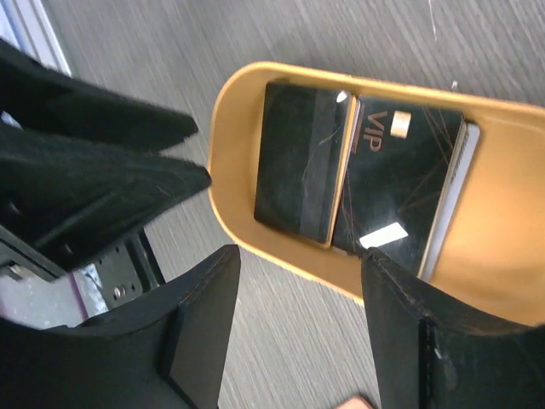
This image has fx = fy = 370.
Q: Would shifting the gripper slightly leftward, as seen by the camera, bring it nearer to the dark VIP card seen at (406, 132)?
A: no
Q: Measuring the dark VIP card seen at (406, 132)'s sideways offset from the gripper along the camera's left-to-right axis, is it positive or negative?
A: positive
